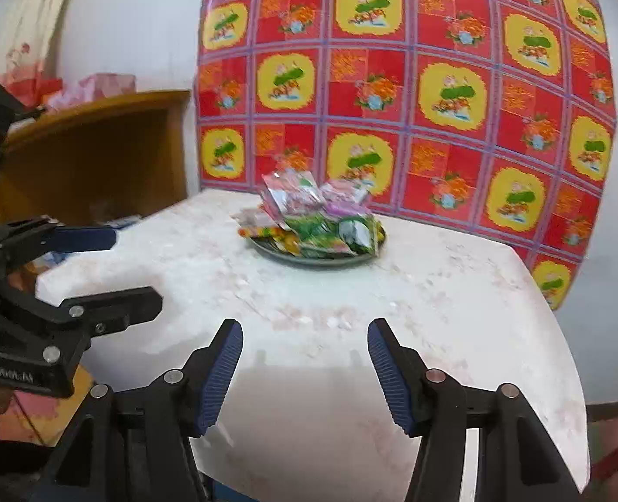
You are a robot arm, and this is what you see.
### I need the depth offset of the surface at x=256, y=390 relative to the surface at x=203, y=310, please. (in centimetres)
-6.5 cm.

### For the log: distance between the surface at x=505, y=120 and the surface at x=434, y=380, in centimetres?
45.0 cm.

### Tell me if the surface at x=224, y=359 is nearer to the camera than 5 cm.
Nope.

